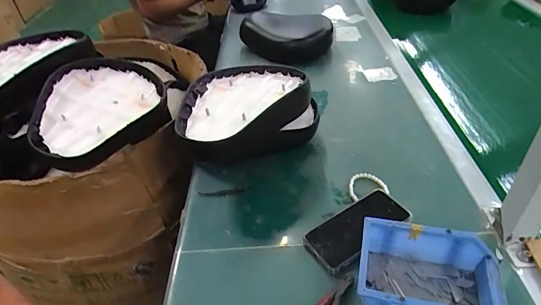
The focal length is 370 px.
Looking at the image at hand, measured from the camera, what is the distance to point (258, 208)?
65.3cm

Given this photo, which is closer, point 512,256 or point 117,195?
point 512,256

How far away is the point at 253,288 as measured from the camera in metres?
0.520

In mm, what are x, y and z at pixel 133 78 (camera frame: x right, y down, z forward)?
(-308, -165, 821)

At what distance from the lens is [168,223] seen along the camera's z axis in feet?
2.795

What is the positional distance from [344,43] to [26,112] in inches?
35.13

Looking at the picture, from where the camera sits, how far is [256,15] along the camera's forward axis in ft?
3.673

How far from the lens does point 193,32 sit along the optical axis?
1407 mm

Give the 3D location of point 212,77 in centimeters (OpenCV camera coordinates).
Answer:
(-12.1, -15.5, 75.9)

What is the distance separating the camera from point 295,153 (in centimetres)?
73.6

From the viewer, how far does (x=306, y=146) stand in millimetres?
749

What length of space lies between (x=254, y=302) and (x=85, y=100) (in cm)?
53.9

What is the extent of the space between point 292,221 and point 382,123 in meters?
0.327

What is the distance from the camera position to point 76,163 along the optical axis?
2.180 ft

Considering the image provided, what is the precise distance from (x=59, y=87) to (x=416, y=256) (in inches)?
28.69

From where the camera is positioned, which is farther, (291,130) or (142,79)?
(142,79)

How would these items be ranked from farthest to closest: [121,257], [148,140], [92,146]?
[121,257], [148,140], [92,146]

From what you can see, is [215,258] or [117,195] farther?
[117,195]

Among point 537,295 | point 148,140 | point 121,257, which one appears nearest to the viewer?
point 537,295

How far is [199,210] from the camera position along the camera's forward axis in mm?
653

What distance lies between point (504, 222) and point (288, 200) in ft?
1.100

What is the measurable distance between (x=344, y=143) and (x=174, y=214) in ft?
1.410

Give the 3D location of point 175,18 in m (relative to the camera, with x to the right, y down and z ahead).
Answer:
(-0.372, -0.526, 1.442)
